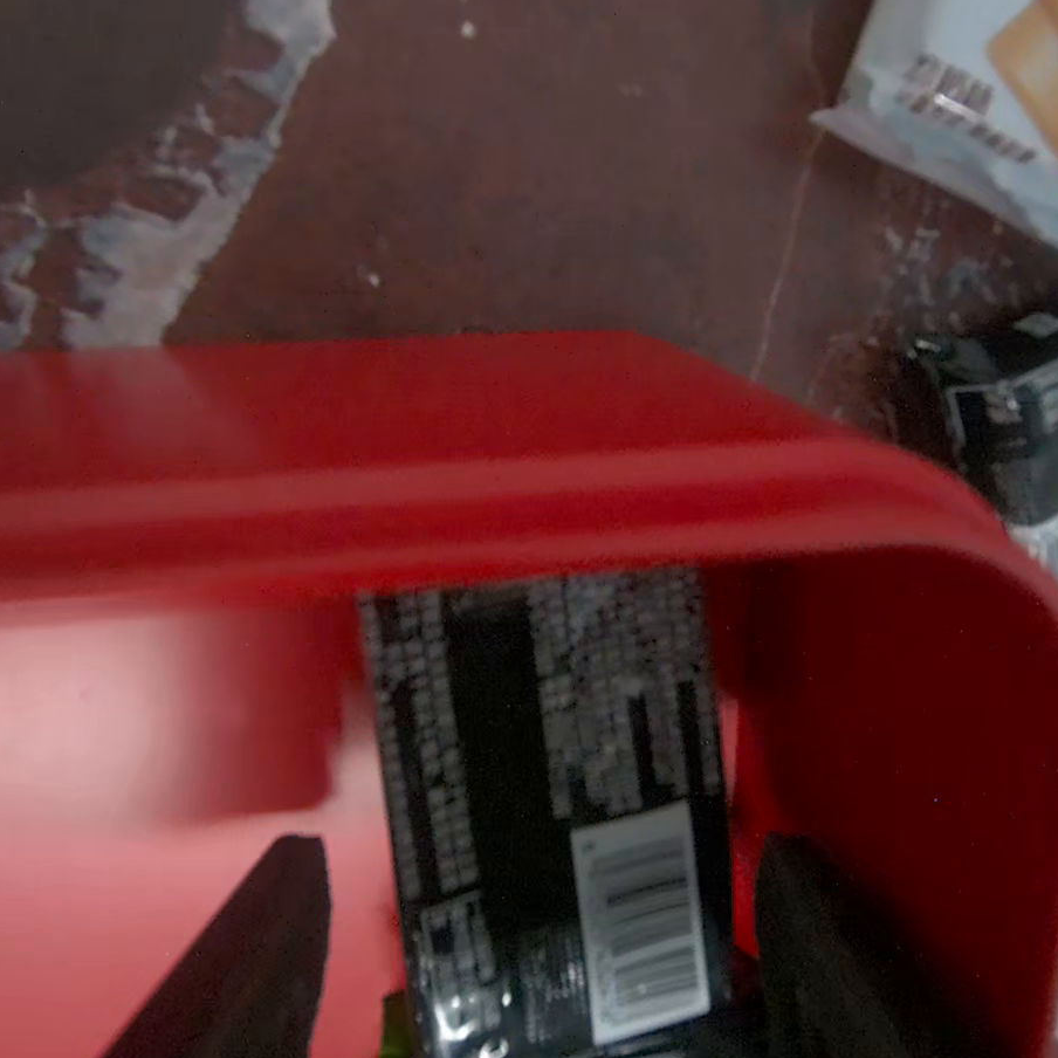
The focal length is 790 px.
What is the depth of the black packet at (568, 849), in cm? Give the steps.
True size ≈ 4.0 cm
Edges: (393, 869), (728, 831)
Size in pixels = √((728 - 393)² + (869 - 831)²) = 337 px
Distance from the camera = focal length · true size / size in pixels = 790 · 4.0 / 337 = 9.4 cm
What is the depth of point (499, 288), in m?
0.099
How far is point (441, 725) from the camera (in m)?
0.088
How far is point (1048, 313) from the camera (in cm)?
11.0
